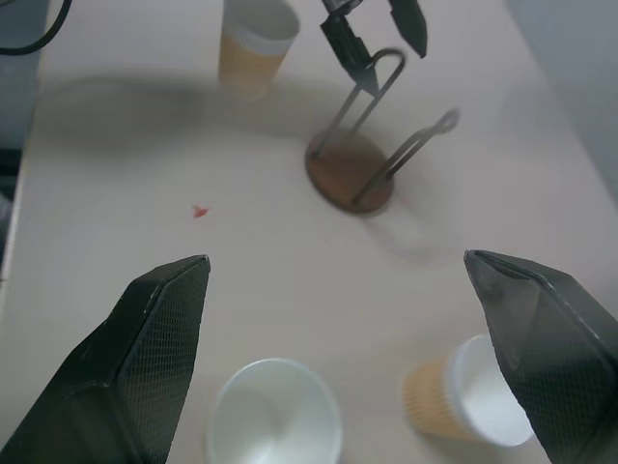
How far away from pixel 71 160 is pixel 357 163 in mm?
269

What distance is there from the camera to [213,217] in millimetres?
331

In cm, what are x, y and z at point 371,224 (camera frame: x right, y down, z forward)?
(7.0, -0.7, 39.5)

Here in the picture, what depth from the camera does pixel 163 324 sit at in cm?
7.2

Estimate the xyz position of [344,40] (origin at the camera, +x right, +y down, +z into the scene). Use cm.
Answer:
(3.4, -16.1, 31.8)

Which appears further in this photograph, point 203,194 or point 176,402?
point 203,194

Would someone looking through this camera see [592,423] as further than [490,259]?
No

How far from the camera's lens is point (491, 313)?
3.52 inches

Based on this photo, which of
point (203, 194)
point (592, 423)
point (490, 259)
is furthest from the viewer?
point (203, 194)

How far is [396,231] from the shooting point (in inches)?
15.93

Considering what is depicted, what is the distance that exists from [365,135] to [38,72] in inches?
12.82

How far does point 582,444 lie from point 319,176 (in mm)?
337

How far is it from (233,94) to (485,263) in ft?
1.18

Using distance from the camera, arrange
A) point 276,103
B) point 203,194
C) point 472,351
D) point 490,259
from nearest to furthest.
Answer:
point 490,259, point 472,351, point 203,194, point 276,103

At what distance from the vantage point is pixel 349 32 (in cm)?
31.6

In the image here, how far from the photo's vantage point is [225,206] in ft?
1.11

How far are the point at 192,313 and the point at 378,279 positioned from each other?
30.0cm

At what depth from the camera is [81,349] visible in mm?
62

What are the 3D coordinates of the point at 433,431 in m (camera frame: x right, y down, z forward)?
(0.103, 0.160, 0.302)

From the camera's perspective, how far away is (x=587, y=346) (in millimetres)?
62

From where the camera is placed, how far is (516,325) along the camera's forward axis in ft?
0.26

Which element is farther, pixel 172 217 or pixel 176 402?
pixel 172 217
